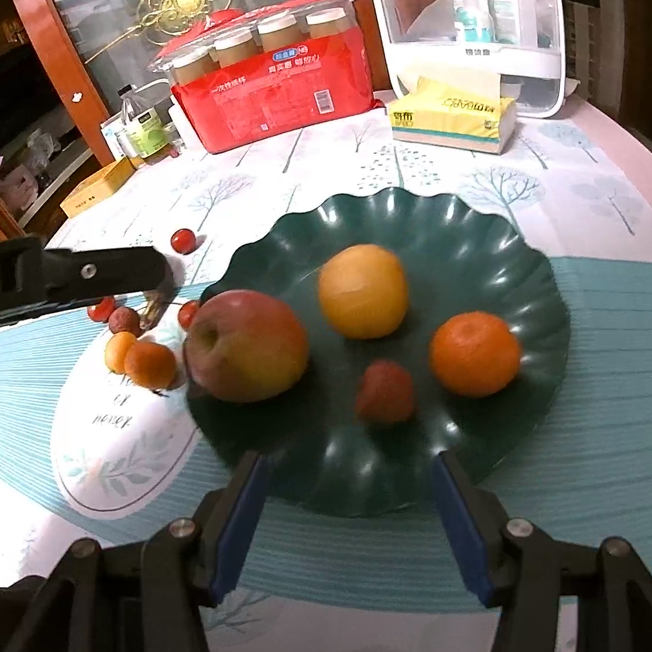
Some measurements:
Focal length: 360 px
[request] If you walked around to the far side and faced the camera, would the apple at (245, 352) be on your left or right relative to the small red lychee at (383, 393)?
[reply] right
[request] Two claims: the tangerine at (472, 352) is to the left of the apple at (245, 352), or the tangerine at (472, 352) is to the right of the apple at (245, 352), from the camera's view. Which direction appears in the false claim: right or left?
[reply] left
[request] After exchanging the two side halves of this picture, would the left half contain the tangerine at (472, 352)?
[reply] yes
[request] If both were equally far from the lens, would the apple at (245, 352) block more of the view behind it than the small red lychee at (383, 393)?
[reply] yes
[request] Which of the small red lychee at (383, 393) or the apple at (245, 352) would leave more free room in a box after being packed?
[reply] the small red lychee
